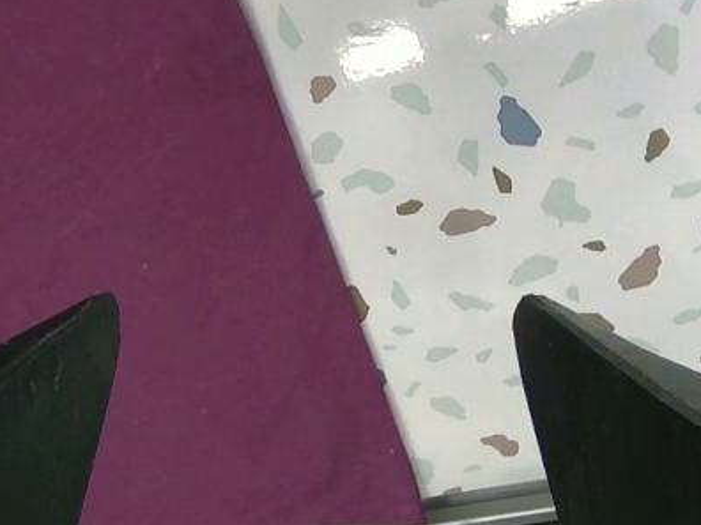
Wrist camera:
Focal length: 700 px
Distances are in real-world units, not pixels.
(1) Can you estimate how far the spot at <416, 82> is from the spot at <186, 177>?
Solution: 0.096 m
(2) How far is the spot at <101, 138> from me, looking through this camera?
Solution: 0.260 m
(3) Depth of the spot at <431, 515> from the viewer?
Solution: 0.378 m
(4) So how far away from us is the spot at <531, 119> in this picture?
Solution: 0.246 m
